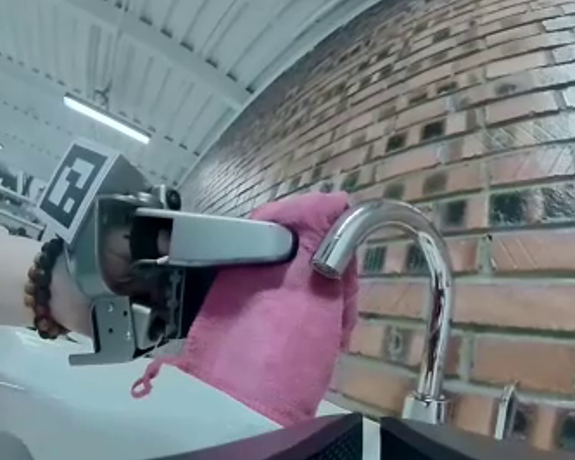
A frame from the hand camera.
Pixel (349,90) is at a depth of 75.0 cm.
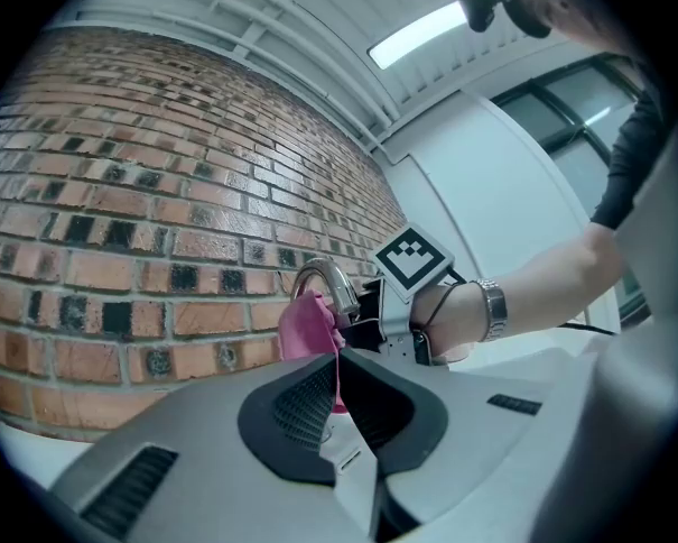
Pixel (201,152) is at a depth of 27.2 cm.
